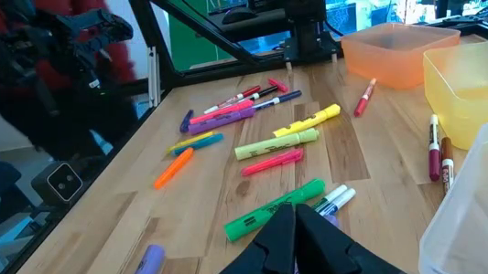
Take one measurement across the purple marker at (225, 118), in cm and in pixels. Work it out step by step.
Actual size ≈ 12.2 cm
Endpoints: (189, 130), (255, 109)
Size in the image = √((255 - 189)² + (130 - 109)²) = 69 px
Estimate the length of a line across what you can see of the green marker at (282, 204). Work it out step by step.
Actual size ≈ 11.8 cm
Endpoints: (227, 234), (324, 183)
Size in the image = √((324 - 227)² + (234 - 183)²) = 110 px
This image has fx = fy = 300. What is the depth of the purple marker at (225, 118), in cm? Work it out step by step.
Depth = focal length · actual size / size in the image = 300 · 12.2 / 69 = 53.0 cm
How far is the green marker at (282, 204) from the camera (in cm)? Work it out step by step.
Depth = focal length · actual size / size in the image = 300 · 11.8 / 110 = 32.2 cm
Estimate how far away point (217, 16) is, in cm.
109.0
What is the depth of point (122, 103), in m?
0.800
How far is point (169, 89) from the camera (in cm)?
76.3
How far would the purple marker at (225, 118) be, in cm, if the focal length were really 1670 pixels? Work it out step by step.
Depth = focal length · actual size / size in the image = 1670 · 12.2 / 69 = 295.3 cm
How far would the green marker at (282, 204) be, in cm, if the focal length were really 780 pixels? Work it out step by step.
Depth = focal length · actual size / size in the image = 780 · 11.8 / 110 = 83.7 cm
